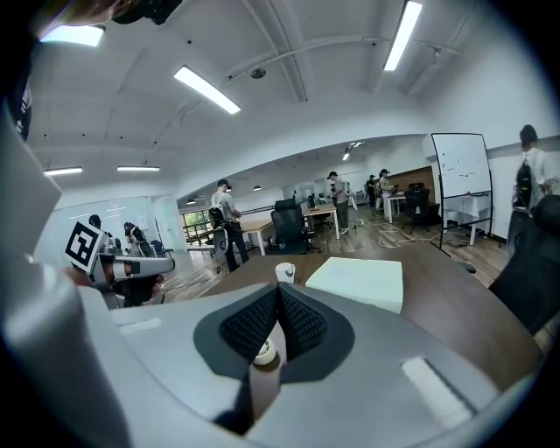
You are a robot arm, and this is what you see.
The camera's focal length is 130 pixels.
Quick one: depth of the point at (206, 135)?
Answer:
3.35 m
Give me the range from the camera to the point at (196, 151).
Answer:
3.59 m
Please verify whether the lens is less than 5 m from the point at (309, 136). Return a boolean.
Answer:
True
